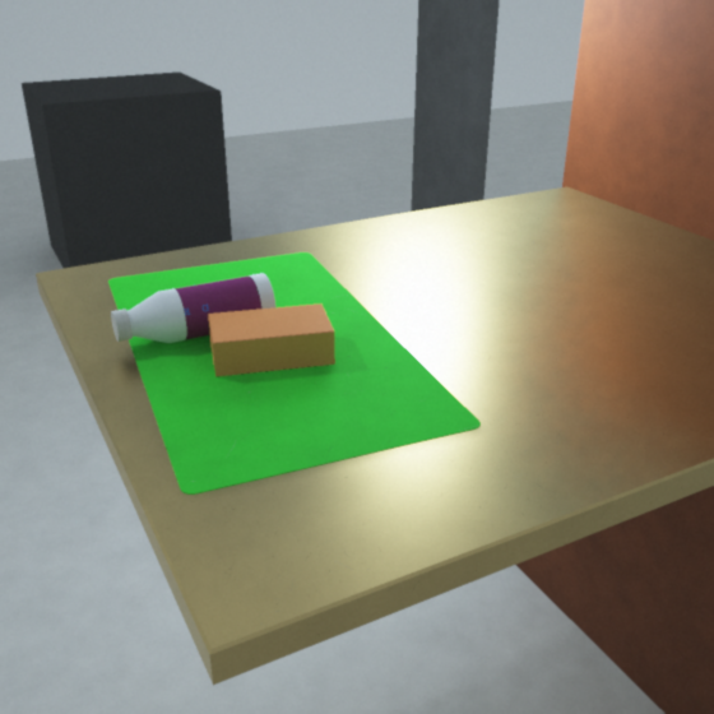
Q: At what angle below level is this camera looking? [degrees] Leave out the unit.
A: 28
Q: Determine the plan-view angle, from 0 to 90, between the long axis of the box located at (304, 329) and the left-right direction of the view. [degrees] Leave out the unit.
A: 13
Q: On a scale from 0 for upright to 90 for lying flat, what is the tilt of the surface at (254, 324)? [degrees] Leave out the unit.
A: 90
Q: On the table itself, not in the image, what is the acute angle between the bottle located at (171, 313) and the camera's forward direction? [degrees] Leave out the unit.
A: 63
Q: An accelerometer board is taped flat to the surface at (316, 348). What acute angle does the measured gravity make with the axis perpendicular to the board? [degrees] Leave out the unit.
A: 90
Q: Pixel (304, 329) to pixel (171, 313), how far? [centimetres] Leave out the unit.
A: 13
